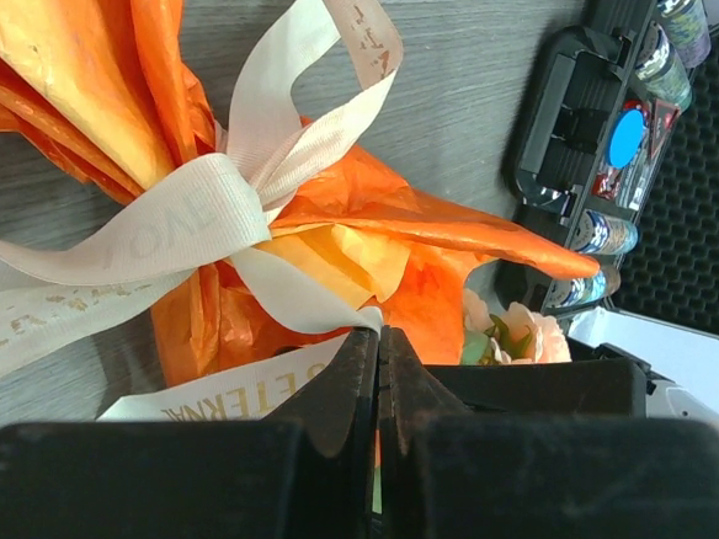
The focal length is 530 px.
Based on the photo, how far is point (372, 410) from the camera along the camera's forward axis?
0.292ft

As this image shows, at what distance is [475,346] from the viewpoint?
0.280 m

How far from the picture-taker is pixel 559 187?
0.421m

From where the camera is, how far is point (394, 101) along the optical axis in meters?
0.288

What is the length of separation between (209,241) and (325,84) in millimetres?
138

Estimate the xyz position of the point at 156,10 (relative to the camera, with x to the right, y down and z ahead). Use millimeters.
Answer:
(-51, -65, 135)

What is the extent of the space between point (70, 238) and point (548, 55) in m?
0.346

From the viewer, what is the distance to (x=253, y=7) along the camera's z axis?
0.205 meters

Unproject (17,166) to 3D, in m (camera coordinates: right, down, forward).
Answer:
(-0.105, -0.032, 0.166)

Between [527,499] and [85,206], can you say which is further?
[85,206]

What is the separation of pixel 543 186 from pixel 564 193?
0.065 ft

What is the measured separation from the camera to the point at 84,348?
0.205 metres

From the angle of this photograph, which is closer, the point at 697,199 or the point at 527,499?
the point at 527,499

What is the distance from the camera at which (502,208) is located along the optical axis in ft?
1.451

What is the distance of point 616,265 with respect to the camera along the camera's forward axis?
58.9 cm

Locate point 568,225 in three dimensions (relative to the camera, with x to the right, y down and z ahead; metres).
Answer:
(0.172, -0.036, 0.429)

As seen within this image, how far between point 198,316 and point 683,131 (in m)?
0.618

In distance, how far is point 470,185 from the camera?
0.387 m

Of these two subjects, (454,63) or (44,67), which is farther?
(454,63)

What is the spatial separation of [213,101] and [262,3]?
0.043 metres

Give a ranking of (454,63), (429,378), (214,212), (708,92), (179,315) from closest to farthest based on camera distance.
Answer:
(429,378)
(214,212)
(179,315)
(454,63)
(708,92)

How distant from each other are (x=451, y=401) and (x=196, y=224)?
0.268 ft

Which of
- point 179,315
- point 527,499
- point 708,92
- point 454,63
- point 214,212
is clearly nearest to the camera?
point 527,499
